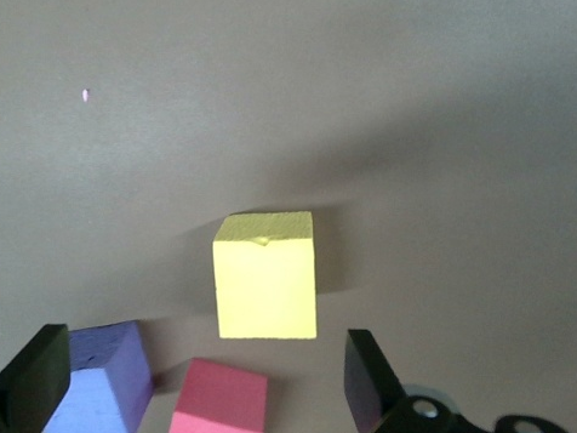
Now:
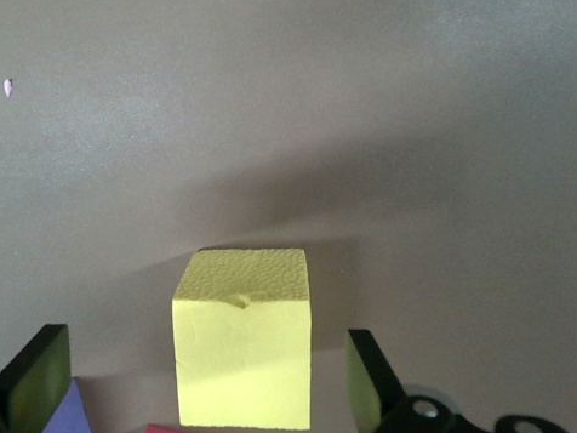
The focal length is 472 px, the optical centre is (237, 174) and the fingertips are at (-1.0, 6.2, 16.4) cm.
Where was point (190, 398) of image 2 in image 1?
[227, 315]
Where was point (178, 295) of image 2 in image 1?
[217, 238]
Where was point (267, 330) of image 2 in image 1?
[282, 262]
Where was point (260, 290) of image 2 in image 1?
[276, 234]
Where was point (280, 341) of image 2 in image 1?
[292, 270]
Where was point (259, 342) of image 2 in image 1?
[276, 272]
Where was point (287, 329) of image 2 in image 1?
[297, 260]
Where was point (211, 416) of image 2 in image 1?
[243, 330]
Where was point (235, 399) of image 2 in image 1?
[260, 316]
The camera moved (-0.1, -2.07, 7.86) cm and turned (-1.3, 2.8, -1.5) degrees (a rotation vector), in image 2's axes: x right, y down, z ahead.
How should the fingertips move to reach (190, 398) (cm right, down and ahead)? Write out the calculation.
Same point in image 1: (227, 315)
Lens distortion: small
With the camera's turn undone = (227, 315) rotated by (1.3, -2.8, 1.5) degrees = (200, 303)
Shift in y = 303 - 398 = -95 px
Pixels from centre = 303 - 174 = 129 px
Depth = (focal length · move down - pixels from centre · move ahead) / shift = (472 · (-2.07) - 129 · 7.86) / (-95) = (-977.04 - 1013.94) / (-95) = -1990.98 / (-95) = 21.0 cm
Right of the camera = (x - centre x) · depth / focal length = (190 - 237) · 21.0 / 472 = -2.1 cm
Down from the camera = (y - centre y) · depth / focal length = (398 - 174) · 21.0 / 472 = 10.0 cm
From the fingertips = (right, down, depth) - fingertips = (-2.1, 10.0, 21.0) - (-1.0, 6.2, 16.4) = (-1.1, 3.8, 4.6) cm
Between the fingers? no
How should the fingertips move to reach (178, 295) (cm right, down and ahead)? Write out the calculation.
Same point in image 1: (217, 238)
Lens distortion: small
With the camera's turn undone = (217, 238) rotated by (1.3, -2.8, 1.5) degrees = (192, 226)
Shift in y = 226 - 295 = -69 px
Pixels from centre = 226 - 174 = 52 px
Depth = (focal length · move down - pixels from centre · move ahead) / shift = (472 · (-2.07) - 52 · 7.86) / (-69) = (-977.04 - 408.72) / (-69) = -1385.76 / (-69) = 20.1 cm
Right of the camera = (x - centre x) · depth / focal length = (178 - 237) · 20.1 / 472 = -2.5 cm
Down from the camera = (y - centre y) · depth / focal length = (295 - 174) · 20.1 / 472 = 5.2 cm
From the fingertips = (right, down, depth) - fingertips = (-2.5, 5.2, 20.1) - (-1.0, 6.2, 16.4) = (-1.5, -1.0, 3.7) cm
Between the fingers? no
